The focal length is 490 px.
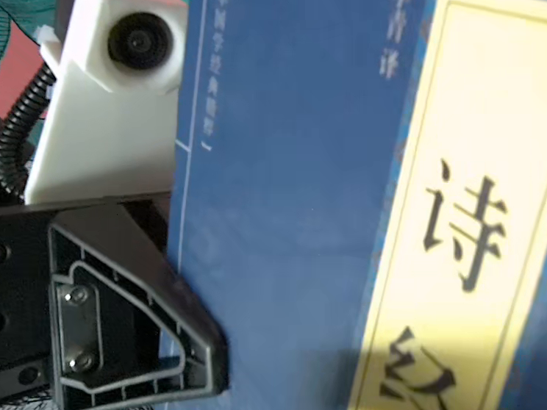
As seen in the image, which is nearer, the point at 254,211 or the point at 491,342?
the point at 491,342

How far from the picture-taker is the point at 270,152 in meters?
0.115

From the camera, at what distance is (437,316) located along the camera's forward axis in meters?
0.076

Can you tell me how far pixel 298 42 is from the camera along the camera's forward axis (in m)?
0.102

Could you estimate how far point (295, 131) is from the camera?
10.6cm

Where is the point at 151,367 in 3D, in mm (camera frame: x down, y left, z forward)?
(43, 32, 161)

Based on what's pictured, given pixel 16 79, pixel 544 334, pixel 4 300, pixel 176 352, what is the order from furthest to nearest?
pixel 16 79, pixel 4 300, pixel 176 352, pixel 544 334

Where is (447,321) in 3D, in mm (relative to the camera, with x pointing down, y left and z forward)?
(17, -27, 74)

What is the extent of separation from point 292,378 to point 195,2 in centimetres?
9.0

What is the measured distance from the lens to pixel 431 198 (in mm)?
75

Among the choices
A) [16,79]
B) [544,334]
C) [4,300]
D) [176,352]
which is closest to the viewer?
[544,334]

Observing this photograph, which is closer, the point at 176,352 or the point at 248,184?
the point at 248,184

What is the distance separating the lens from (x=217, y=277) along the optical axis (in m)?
0.139

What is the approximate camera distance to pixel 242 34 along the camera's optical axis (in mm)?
120

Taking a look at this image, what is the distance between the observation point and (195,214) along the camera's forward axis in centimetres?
14.6

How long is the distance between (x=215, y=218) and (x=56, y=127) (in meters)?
0.067

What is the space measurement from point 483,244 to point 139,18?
0.130 meters

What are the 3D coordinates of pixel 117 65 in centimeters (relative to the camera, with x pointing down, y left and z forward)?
(-4.0, 4.4, 16.6)

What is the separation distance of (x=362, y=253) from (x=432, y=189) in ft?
0.069

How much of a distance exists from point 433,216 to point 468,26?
0.091ft

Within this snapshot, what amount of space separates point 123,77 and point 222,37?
0.168 feet

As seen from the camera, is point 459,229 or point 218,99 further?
point 218,99

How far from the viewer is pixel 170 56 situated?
16.9 cm
